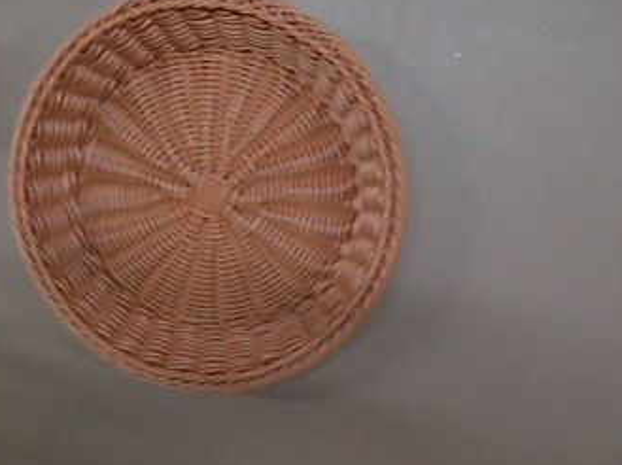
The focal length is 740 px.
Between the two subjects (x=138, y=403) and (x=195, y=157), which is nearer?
(x=195, y=157)

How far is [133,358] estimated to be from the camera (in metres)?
0.56

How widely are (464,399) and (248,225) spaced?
9.04 inches

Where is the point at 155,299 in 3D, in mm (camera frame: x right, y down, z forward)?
(-127, 55, 595)

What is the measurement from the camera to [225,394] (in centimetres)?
61.6

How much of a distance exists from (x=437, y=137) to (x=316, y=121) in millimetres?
94

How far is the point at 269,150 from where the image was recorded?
1.876 feet

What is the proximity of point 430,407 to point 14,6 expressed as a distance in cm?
46.0

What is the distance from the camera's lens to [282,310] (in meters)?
0.58

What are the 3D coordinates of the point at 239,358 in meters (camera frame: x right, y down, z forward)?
(-0.057, 0.100, 0.572)

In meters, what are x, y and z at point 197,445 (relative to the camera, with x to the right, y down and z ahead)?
(-0.100, 0.186, 0.624)

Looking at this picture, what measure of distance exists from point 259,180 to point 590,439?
13.70 inches

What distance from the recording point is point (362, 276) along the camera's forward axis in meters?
0.55

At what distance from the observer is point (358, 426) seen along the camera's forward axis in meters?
0.61

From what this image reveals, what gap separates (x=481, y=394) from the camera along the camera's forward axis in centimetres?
60.4

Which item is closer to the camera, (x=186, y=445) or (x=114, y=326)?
(x=114, y=326)

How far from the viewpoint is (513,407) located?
604 mm

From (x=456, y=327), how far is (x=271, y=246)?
0.540 ft

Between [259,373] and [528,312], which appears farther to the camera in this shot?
[528,312]

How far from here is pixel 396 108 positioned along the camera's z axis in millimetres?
575

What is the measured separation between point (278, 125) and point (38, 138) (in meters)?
0.18
